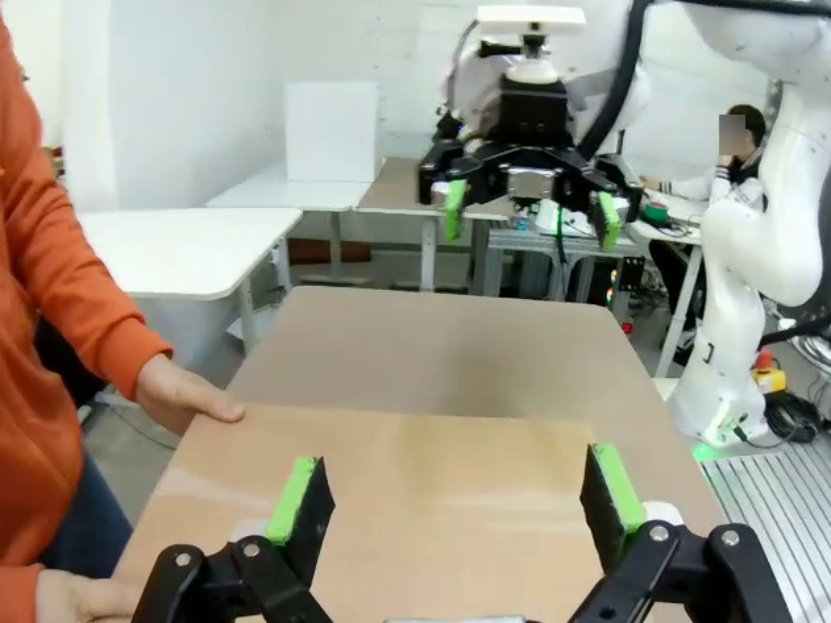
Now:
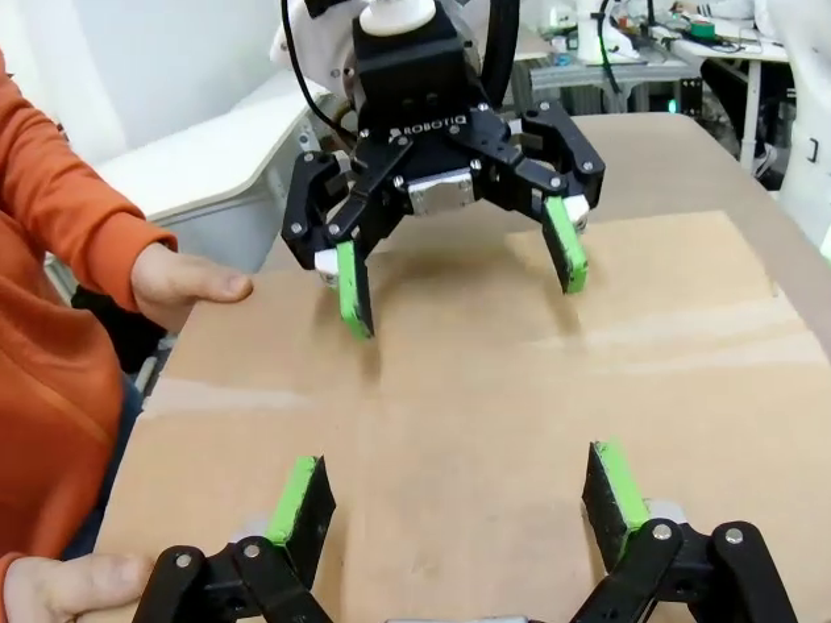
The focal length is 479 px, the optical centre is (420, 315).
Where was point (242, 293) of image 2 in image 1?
[238, 416]
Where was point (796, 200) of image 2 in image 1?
[689, 391]
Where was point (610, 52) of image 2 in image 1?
[565, 224]
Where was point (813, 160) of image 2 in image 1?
[707, 361]
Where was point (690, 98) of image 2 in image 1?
[630, 274]
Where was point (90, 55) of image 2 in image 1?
[106, 107]
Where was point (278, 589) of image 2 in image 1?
on the gripper
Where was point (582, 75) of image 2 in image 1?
[535, 242]
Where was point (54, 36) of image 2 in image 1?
[80, 74]
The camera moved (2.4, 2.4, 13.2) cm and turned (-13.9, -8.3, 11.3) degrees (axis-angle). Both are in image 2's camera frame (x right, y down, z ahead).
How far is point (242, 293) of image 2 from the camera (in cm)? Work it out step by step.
Match in image 1: (238, 416)
Lens distortion: too large to triangulate
Depth by eye ≈ 28.1 cm
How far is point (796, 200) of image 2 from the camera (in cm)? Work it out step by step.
Match in image 1: (689, 391)
Lens distortion: too large to triangulate
Depth by eye ≈ 51.9 cm
